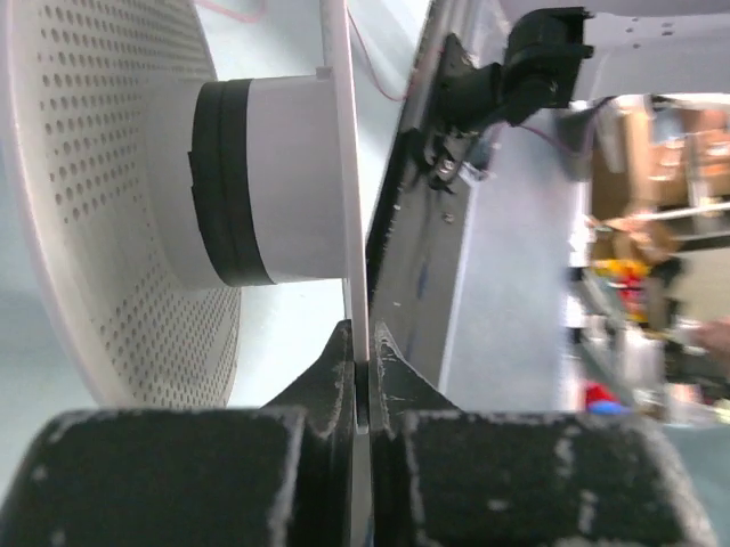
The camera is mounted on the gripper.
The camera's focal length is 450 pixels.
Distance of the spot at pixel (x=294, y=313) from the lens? 317 mm.
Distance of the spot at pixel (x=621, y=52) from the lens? 392 mm.
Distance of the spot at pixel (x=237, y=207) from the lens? 140 mm.
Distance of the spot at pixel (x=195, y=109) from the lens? 138 mm.
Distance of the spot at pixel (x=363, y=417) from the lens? 99 mm.
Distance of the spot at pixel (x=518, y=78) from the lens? 420 mm.
